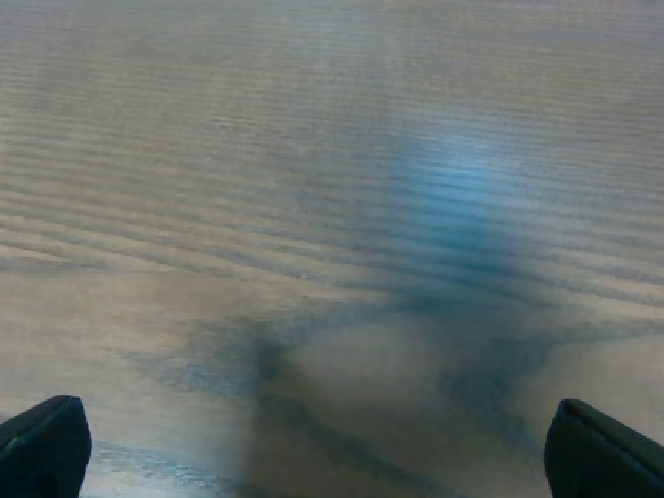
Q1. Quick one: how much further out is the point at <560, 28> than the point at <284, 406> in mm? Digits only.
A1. 78

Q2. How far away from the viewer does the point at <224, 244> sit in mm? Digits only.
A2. 212

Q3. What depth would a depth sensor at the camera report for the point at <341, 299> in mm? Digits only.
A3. 201

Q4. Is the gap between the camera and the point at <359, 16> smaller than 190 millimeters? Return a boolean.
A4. false

